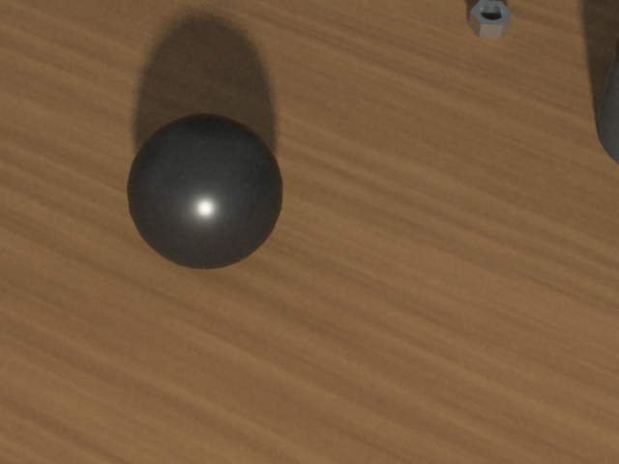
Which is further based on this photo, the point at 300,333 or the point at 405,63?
the point at 405,63

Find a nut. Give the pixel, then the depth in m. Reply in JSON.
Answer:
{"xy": [486, 14], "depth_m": 0.601}

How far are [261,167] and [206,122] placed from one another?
0.083 ft

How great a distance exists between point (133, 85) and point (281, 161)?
0.246 feet

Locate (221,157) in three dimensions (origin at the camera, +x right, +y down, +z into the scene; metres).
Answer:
(-0.031, -0.026, 0.469)

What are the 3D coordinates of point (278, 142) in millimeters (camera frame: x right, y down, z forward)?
(-13, -36, 551)

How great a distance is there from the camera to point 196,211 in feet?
1.532

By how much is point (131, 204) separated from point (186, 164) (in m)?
0.030

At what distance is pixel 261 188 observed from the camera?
0.475 metres

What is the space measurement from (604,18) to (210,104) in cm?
18.3

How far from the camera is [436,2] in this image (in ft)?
2.001

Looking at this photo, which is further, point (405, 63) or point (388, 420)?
point (405, 63)

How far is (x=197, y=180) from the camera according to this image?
466mm

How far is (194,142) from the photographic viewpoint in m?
0.471

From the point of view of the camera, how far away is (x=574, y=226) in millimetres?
527

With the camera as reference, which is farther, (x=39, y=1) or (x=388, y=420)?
(x=39, y=1)

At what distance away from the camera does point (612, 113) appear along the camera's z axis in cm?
54.1

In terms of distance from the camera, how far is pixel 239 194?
47.0 cm
